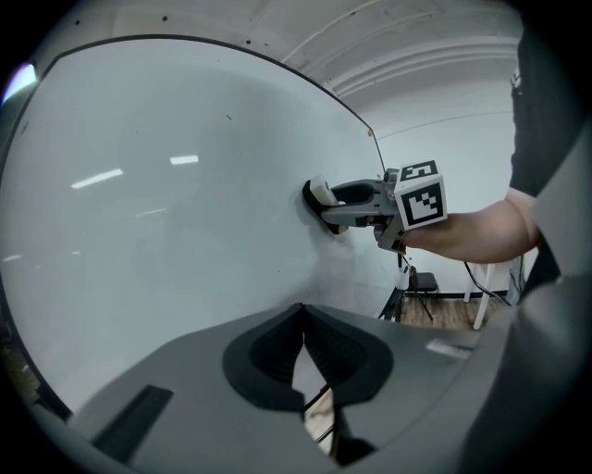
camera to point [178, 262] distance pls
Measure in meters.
about 0.127 m
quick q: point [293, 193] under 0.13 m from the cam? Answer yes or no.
no
